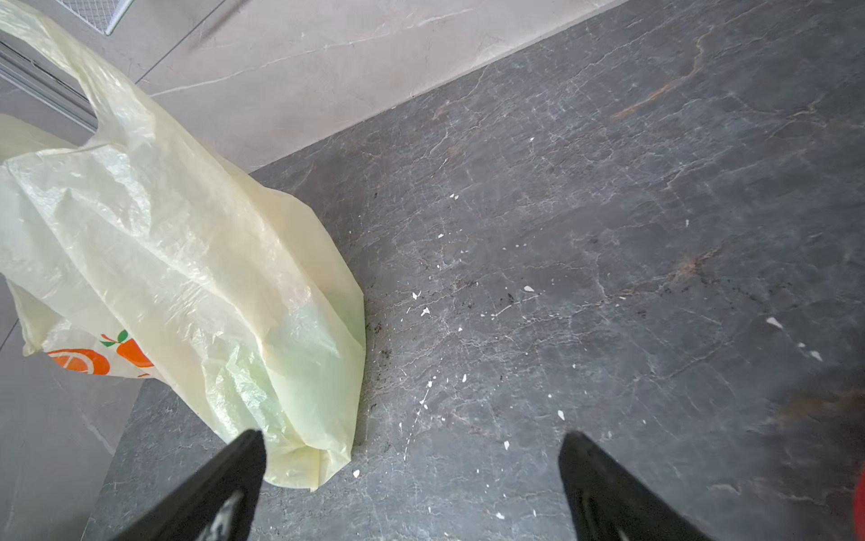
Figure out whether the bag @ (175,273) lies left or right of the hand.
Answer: left
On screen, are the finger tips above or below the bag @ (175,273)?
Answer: below
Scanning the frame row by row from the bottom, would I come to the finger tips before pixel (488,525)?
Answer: no
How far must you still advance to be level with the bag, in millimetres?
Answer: 133 mm
